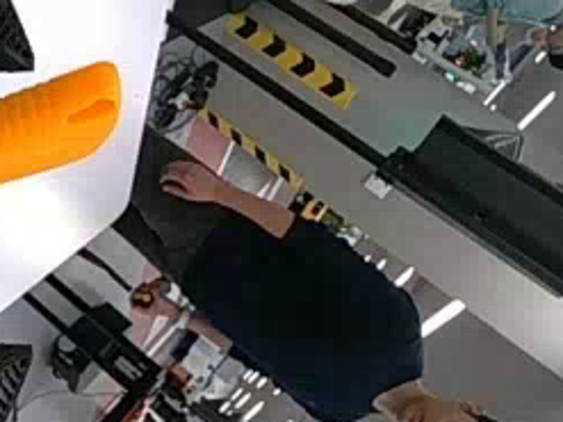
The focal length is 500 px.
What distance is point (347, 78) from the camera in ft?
8.669

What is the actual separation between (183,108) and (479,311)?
6.529 feet

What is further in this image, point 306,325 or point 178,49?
point 178,49

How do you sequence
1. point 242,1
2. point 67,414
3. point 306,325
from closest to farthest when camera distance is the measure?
point 306,325, point 242,1, point 67,414

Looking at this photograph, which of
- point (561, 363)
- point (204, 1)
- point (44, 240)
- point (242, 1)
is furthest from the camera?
point (561, 363)

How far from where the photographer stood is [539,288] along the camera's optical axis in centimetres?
268.0

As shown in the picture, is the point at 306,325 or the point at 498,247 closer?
the point at 306,325

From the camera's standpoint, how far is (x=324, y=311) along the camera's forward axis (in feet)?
3.995

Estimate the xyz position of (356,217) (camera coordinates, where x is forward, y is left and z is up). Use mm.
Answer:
(2926, -420, -39)

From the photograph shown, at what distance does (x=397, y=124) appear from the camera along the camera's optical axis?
263.0 centimetres

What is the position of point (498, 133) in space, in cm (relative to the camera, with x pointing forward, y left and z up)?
(193.9, -78.9, 28.7)

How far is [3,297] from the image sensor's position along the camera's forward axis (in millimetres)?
740

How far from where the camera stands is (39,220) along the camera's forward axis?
686 mm

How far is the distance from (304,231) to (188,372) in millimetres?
6029

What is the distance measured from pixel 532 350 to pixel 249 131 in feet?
6.453

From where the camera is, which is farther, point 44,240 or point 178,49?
point 178,49

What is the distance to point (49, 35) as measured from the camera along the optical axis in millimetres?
469

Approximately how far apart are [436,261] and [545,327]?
62.2 centimetres

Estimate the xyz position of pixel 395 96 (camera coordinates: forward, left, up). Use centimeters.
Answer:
(263.3, -57.4, 58.7)

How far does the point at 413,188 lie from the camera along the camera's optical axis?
5.848 ft

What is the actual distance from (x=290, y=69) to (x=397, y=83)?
0.555 m

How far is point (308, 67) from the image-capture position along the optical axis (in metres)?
2.639

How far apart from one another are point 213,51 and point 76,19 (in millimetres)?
1426
